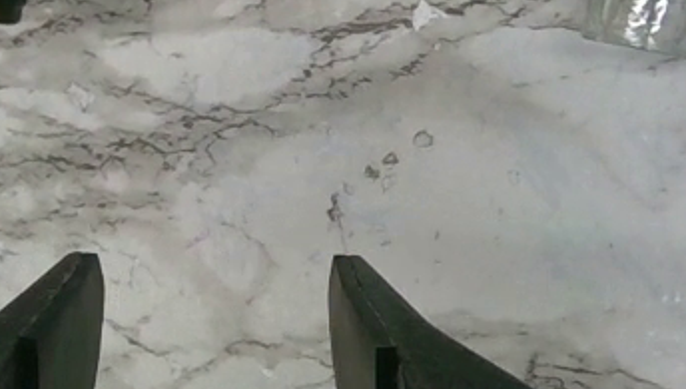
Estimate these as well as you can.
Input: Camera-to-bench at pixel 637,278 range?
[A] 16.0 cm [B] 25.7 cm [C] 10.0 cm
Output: [B]
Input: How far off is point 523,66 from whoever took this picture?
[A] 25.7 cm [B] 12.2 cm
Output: [A]
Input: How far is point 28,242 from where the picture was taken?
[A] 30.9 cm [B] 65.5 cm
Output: [A]
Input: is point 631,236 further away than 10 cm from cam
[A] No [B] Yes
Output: [B]
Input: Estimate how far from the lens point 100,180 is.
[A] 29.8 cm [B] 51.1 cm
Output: [A]
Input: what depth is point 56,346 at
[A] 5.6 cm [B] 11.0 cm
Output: [B]
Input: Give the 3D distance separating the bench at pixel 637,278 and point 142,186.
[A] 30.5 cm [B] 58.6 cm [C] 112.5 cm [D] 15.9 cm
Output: [D]
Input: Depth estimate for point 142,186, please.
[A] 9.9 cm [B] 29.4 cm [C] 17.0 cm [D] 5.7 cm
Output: [B]
